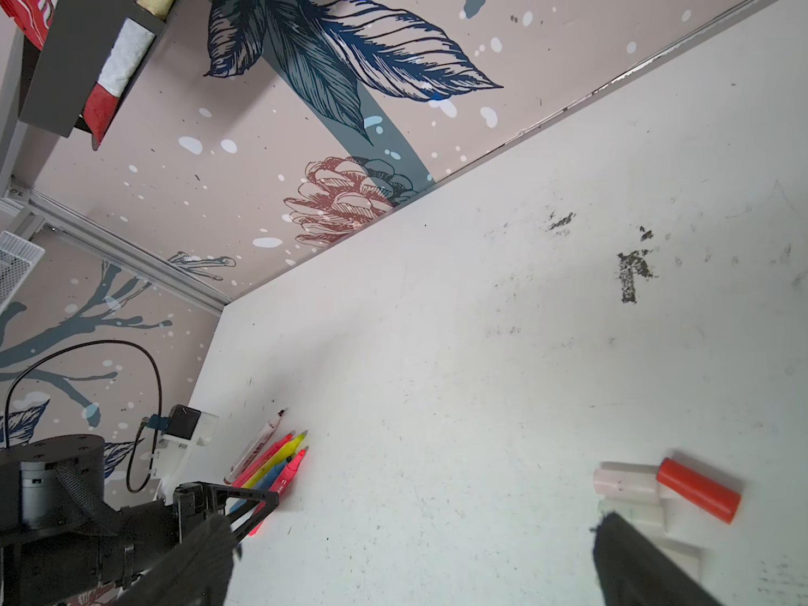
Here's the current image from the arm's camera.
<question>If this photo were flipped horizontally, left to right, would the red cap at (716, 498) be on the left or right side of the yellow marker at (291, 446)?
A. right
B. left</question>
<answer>B</answer>
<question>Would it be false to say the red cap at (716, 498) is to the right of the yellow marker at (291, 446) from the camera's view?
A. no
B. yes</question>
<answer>A</answer>
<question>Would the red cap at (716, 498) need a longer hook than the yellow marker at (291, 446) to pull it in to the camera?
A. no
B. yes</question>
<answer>A</answer>
